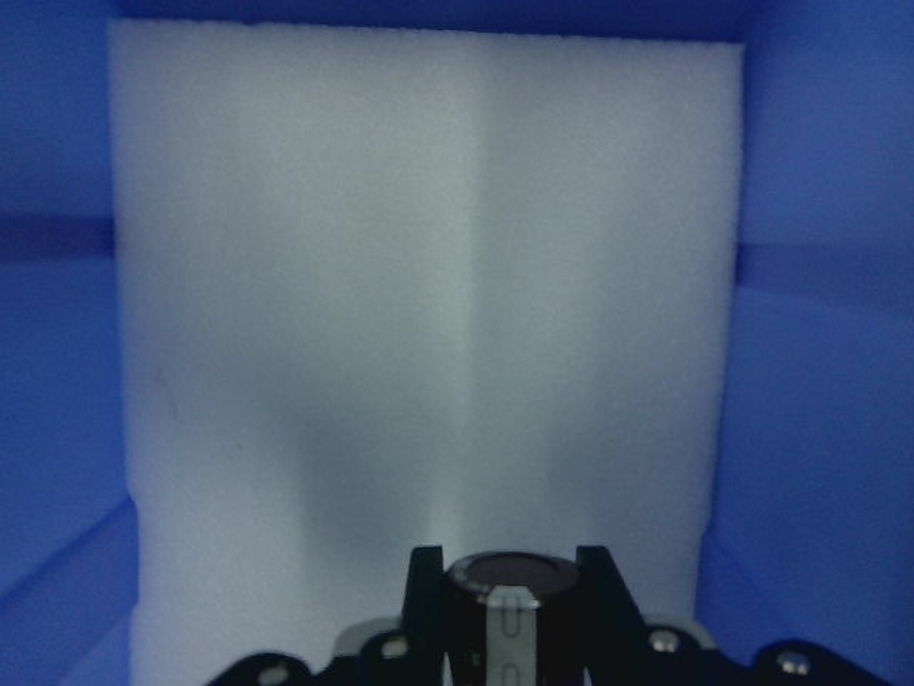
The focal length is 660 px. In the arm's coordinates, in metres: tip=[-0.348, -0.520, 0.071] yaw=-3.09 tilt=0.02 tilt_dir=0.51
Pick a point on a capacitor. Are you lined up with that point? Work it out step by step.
Capacitor: pixel (511, 612)
Going straight down, the gripper lands at: (510, 587)
Error right in the picture ≈ -0.001 m
Error up in the picture ≈ 0.012 m (as if seen from straight overhead; perspective puts the point's pixel below the landing spot)
Picture right, in the arm's axes = (cos(yaw), sin(yaw)) = (cos(-3.09), sin(-3.09)) = (-0.999, -0.052)
Picture up, in the arm's axes = (-sin(yaw), cos(yaw)) = (0.052, -0.999)
Move = error right × picture right + error up × picture up = -0.001 × (-0.999, -0.052) + 0.012 × (0.052, -0.999) = (0.002, -0.012) m
Goal = tip + move = (-0.348, -0.520) + (0.002, -0.012) = (-0.346, -0.532) m
Distance to move = √(0.002² + (-0.012)²) = 0.012 m
Lined up (within 0.02 m)? 0.012 < 0.02, so yes
